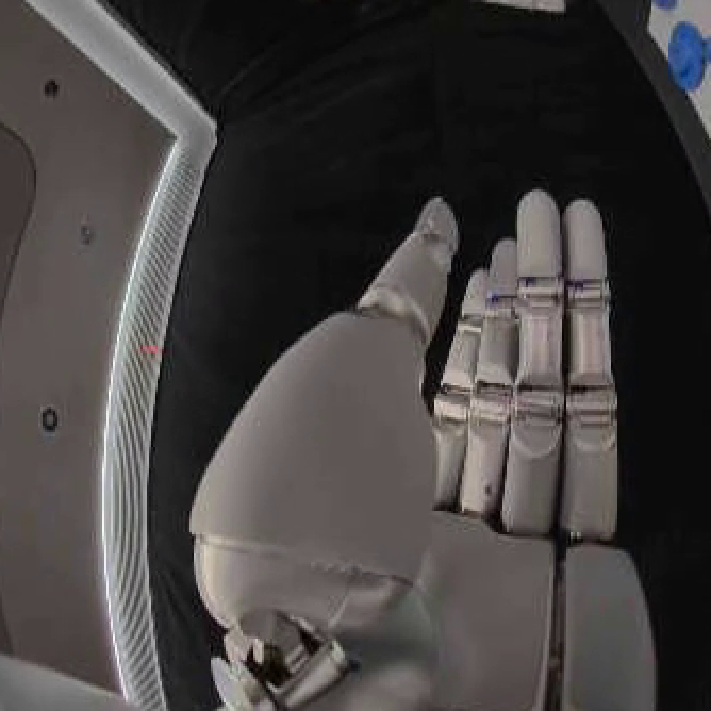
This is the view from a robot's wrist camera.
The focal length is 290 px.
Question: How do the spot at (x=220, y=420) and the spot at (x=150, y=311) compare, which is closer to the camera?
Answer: The spot at (x=220, y=420)

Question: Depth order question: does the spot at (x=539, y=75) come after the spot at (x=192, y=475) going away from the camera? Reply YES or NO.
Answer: NO

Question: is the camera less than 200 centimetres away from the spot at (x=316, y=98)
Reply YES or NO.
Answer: YES

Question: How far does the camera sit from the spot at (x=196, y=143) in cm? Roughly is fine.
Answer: Roughly 134 centimetres

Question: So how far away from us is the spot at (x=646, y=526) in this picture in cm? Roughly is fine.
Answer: Roughly 30 centimetres

